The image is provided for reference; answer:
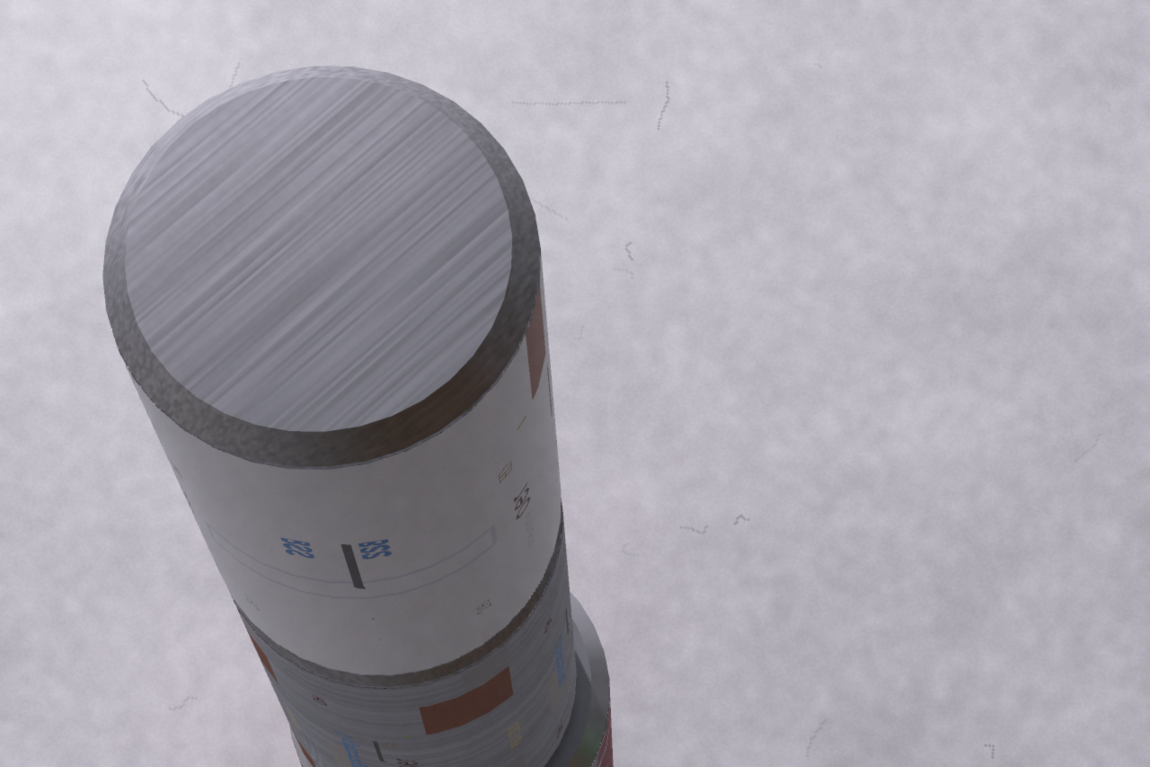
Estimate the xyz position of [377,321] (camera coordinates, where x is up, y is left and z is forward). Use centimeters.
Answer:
(0.9, 2.9, 42.7)

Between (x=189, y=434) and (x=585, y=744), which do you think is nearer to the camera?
(x=189, y=434)

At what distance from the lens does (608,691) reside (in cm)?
66.1

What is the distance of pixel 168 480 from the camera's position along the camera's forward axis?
795mm

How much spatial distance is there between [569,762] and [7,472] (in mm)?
221

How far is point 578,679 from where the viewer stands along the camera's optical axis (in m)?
0.66

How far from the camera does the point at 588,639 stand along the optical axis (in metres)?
0.66

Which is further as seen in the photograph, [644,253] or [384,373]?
[644,253]

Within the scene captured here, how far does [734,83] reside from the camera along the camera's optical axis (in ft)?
2.74

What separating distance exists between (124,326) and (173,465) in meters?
0.04

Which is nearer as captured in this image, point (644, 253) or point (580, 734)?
point (580, 734)

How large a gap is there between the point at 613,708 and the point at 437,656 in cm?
25.0

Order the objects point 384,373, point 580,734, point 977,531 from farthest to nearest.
point 977,531 → point 580,734 → point 384,373

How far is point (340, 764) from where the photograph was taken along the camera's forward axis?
0.61m

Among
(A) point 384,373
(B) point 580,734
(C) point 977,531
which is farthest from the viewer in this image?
(C) point 977,531

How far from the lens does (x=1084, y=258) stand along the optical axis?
81.3 centimetres

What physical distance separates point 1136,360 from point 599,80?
0.17m

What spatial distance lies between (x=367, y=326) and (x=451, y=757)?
18.6cm

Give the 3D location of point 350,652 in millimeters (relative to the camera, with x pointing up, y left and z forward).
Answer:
(-48, 40, 515)

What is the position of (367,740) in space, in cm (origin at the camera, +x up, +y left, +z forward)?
(-7.1, 4.1, 57.7)

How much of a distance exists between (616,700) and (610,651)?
0.045 feet

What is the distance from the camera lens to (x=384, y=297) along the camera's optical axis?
42.8 centimetres

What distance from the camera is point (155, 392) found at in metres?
0.43
